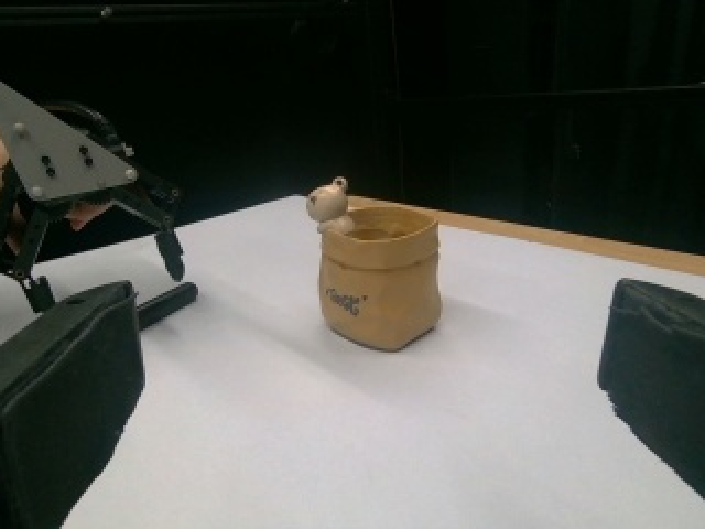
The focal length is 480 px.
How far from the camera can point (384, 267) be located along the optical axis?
28.9 centimetres

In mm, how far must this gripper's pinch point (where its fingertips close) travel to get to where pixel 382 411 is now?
163

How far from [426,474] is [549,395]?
0.291ft

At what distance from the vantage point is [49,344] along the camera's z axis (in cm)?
6.5

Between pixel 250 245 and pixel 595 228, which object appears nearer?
pixel 250 245

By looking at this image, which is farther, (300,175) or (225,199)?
(300,175)

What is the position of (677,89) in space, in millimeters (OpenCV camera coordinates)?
(644, -348, 982)

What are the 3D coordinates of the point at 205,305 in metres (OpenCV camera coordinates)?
(-0.125, 0.035, 0.402)

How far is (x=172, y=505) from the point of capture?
206 mm

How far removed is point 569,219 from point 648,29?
0.75 metres

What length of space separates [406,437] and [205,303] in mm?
231

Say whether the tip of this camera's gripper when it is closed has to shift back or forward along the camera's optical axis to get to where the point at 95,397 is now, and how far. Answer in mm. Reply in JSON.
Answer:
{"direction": "back", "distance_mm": 40}

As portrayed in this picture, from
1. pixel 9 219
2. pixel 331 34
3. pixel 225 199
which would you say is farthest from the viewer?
pixel 331 34

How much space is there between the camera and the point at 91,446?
0.07 m

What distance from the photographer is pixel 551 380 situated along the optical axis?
273 millimetres

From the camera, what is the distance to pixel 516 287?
38.5cm

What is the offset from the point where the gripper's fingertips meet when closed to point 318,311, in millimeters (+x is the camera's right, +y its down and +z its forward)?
(-29, 31, 262)

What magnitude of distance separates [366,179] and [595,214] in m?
1.03

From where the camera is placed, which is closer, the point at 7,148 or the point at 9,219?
the point at 7,148

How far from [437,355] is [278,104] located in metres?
1.22

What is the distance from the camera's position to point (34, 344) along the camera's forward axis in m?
0.07

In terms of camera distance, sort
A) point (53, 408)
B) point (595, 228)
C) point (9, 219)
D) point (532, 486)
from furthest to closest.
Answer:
point (595, 228), point (9, 219), point (532, 486), point (53, 408)

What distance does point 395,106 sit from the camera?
1561 millimetres

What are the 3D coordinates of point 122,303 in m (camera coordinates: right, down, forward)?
(-0.040, 0.007, 0.081)

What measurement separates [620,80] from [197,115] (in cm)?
157.0

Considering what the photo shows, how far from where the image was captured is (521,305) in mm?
358

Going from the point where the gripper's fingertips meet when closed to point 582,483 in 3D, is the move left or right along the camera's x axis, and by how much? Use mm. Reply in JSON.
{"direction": "right", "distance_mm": 94}
